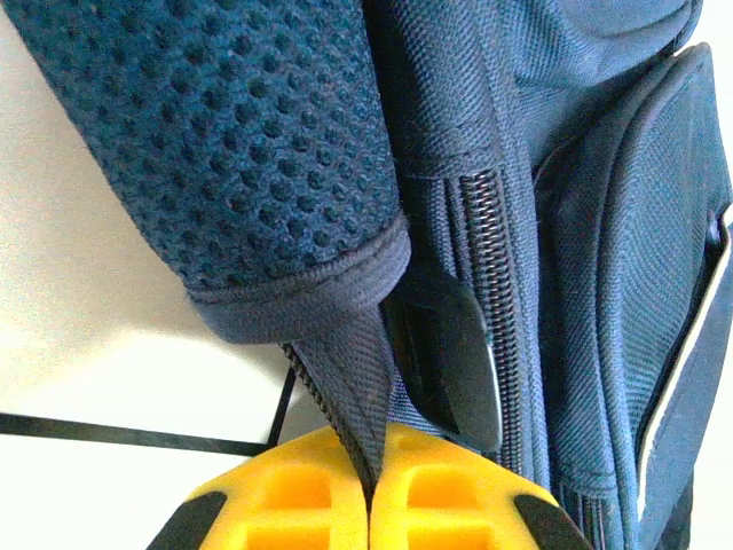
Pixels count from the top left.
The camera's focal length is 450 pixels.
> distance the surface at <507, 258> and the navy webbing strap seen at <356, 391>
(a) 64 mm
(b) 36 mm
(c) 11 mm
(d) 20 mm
b
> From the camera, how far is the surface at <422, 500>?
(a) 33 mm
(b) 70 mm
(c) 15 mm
b
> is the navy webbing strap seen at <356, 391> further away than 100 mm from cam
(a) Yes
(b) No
b
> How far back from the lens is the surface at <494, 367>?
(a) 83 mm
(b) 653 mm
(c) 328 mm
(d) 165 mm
a
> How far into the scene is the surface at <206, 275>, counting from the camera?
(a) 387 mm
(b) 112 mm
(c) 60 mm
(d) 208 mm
c
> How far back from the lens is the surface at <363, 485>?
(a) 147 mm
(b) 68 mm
b
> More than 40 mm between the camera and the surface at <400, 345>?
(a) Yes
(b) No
a
